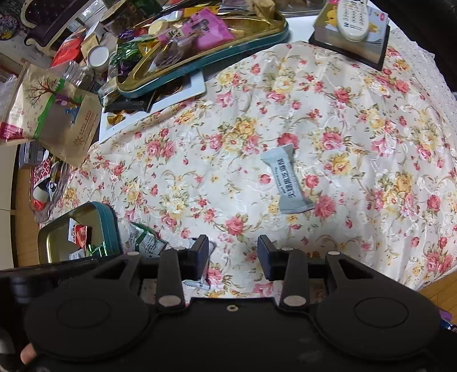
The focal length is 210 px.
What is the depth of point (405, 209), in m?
0.197
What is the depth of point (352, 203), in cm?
21.6
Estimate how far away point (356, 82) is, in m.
0.238
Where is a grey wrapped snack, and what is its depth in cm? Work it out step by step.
Location: (287, 183)
Endpoints: (274, 147), (299, 213)
Apparent size = √((299 − 274)² + (213 − 147)²) = 71 px
Physical size ≈ 8.1 cm
Distance from the camera = focal length × physical size ÷ apparent size = 210 × 8.1 ÷ 71 = 24.0 cm
